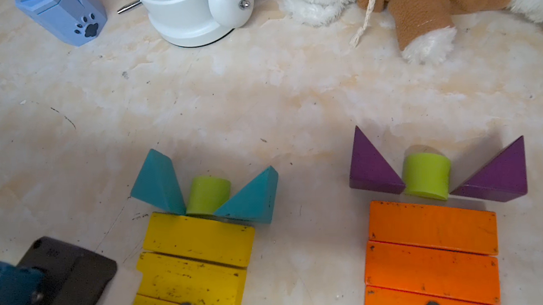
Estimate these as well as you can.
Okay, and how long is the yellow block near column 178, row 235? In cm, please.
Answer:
~9.2 centimetres
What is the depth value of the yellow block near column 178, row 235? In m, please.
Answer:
~0.233 metres
